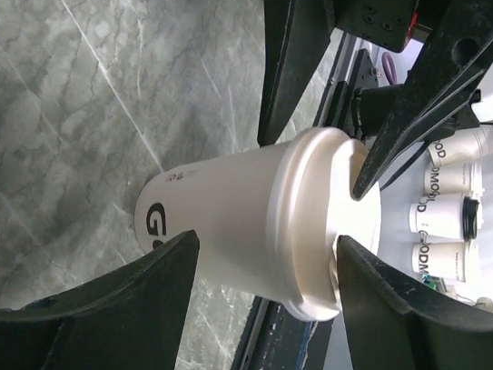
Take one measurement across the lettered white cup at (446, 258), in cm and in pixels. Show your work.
Physical size ≈ 7.2 cm
Edges: (446, 243), (446, 277)
Size in the image = 277 − 243 = 34 px
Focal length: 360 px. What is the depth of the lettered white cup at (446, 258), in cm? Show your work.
Depth = focal length × physical size / size in the image = 360 × 7.2 / 34 = 76.2 cm
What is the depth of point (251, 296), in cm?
29.6
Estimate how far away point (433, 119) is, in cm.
16.9
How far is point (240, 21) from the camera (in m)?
0.285
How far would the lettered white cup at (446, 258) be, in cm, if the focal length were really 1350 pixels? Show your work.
Depth = focal length × physical size / size in the image = 1350 × 7.2 / 34 = 285.9 cm
